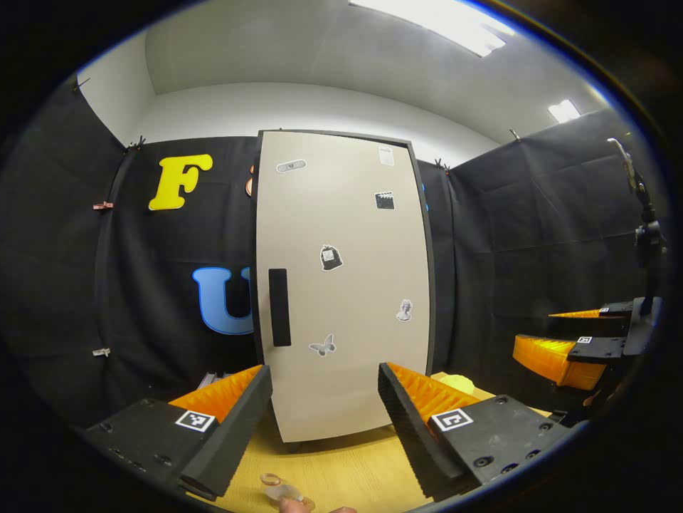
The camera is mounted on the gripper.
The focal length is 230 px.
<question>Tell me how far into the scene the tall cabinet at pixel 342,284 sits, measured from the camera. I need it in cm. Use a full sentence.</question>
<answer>The distance between the lens and the tall cabinet at pixel 342,284 is 40.6 cm.</answer>
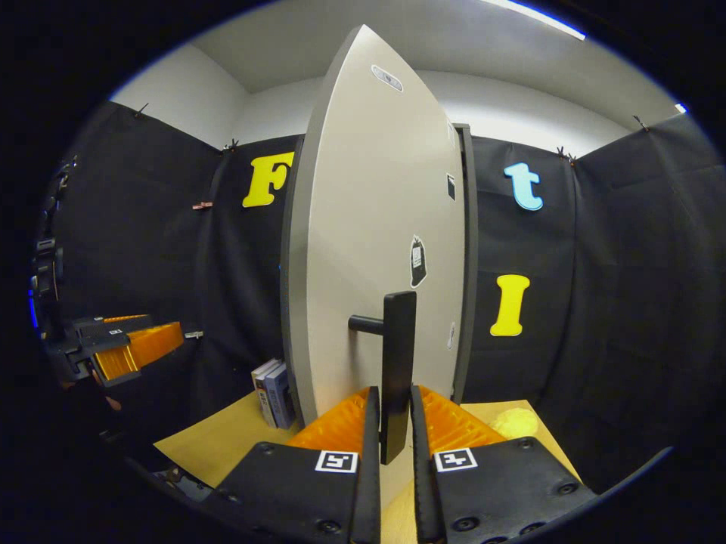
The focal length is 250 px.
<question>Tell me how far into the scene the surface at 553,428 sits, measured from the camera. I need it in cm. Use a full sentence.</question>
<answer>The distance between the lens and the surface at 553,428 is 70.5 cm.</answer>
